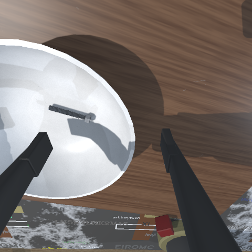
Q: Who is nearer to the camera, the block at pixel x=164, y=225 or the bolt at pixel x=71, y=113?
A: bolt
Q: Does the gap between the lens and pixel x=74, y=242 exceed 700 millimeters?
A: no
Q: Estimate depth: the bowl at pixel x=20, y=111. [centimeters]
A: 15.9
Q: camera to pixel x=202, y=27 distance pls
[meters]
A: 0.125
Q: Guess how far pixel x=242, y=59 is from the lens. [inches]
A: 5.4
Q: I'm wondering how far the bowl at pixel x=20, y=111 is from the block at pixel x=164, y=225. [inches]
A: 10.1
